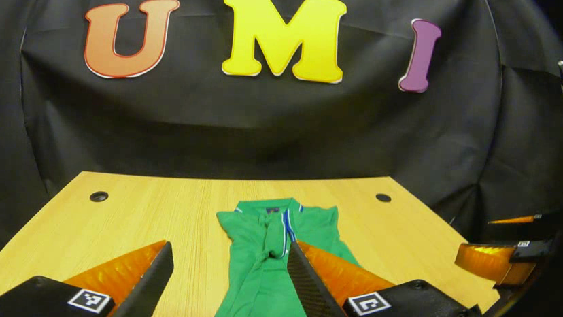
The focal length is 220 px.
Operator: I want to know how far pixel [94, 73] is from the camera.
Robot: 15.1 in
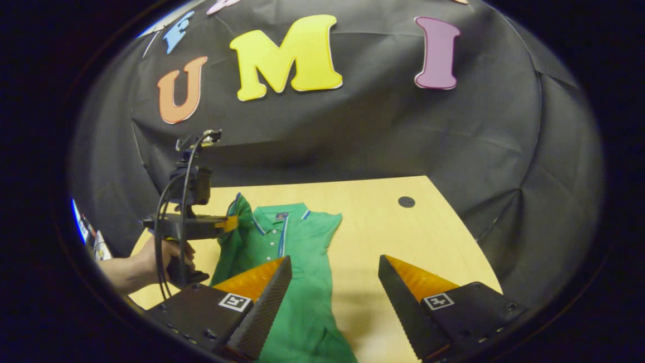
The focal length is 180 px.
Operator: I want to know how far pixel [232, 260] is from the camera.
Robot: 13.1 in
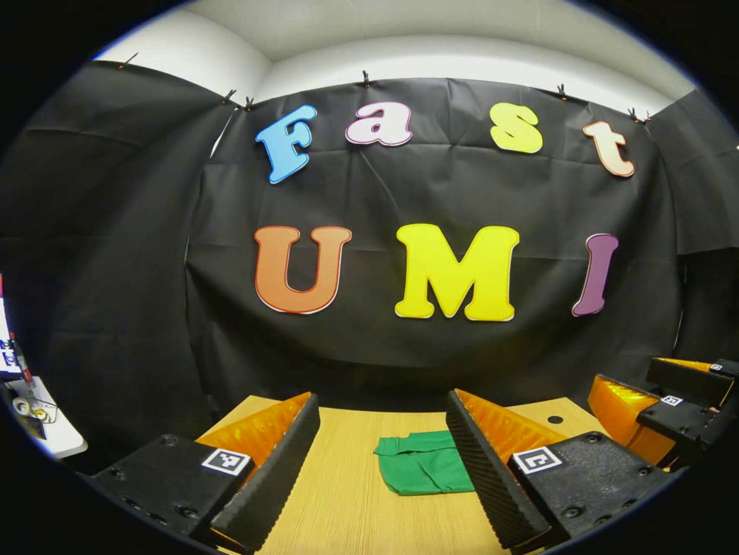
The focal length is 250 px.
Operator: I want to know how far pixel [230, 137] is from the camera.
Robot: 25.9 in
